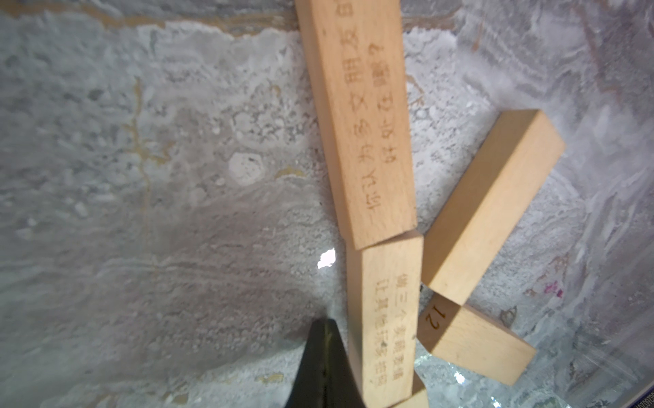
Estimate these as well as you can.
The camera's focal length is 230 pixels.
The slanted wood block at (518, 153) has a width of 2.8 centimetres.
